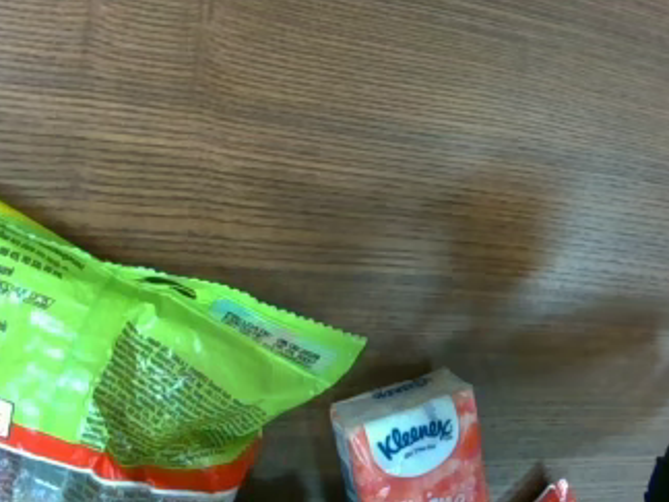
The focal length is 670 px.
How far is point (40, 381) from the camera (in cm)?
18.2
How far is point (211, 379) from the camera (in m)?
0.20
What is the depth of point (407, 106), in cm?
26.1
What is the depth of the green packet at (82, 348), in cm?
18.1
